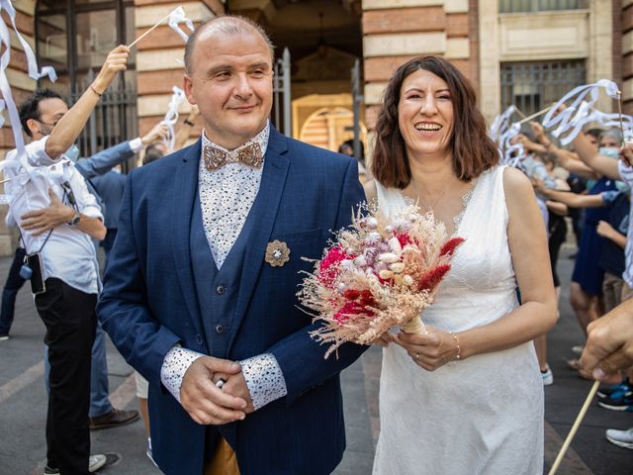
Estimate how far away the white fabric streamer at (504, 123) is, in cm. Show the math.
Opposite edges: (515, 106), (491, 138)
True size: about 41.3 cm
Size in pixels = sqrt((515 - 491)^2 + (138 - 106)^2) = 40 px
Focal length: about 570 px
Distance from the camera = focal length * true size / size in pixels = 570 * 41.3 / 40 = 588.5 cm
